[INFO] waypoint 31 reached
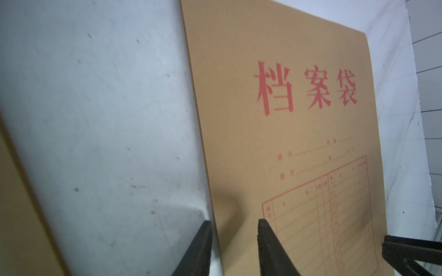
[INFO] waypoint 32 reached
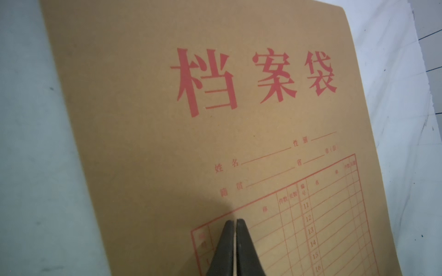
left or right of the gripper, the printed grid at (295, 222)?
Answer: right
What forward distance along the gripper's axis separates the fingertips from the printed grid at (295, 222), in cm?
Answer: approximately 1.5 cm
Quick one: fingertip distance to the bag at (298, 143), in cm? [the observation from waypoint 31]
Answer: approximately 8.5 cm
